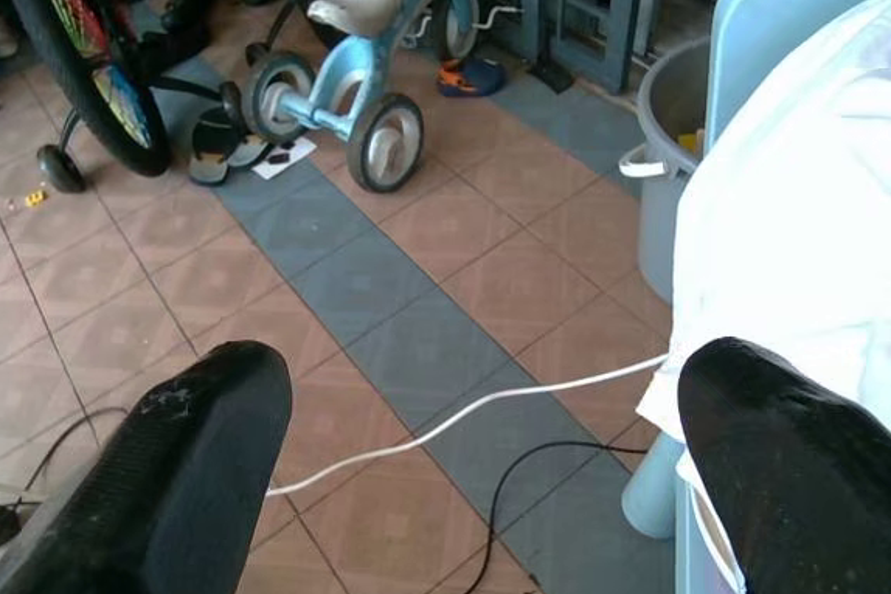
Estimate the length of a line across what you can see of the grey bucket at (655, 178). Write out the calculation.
True span ≈ 30.9 cm
Opposite edges: (639, 264), (681, 47)
Span in pixels = √((681 - 639)² + (264 - 47)²) = 221 px
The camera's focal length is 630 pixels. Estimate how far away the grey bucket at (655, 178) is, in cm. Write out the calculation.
Distance = focal length × true span / span in pixels = 630 × 30.9 / 221 = 88.1 cm
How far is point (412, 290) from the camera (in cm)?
102.6
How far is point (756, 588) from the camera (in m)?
0.08
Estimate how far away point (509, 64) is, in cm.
129.8
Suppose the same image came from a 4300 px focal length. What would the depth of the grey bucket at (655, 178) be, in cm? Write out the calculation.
Distance = focal length × true span / span in pixels = 4300 × 30.9 / 221 = 601.2 cm
